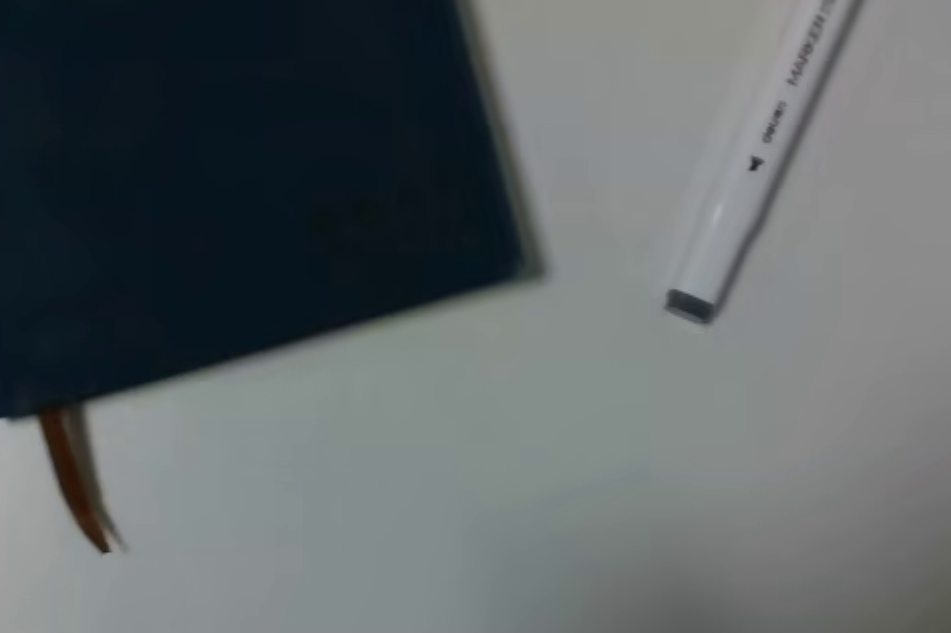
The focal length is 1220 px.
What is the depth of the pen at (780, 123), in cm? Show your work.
Actual size ≈ 1.5 cm
Endpoints: (753, 111), (801, 132)
Size in the image = sqrt((801 - 753)^2 + (132 - 111)^2) = 52 px
Distance = focal length * actual size / size in the image = 1220 * 1.5 / 52 = 35.2 cm
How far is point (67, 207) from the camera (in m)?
0.333
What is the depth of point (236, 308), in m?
0.333
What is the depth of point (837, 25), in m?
0.359
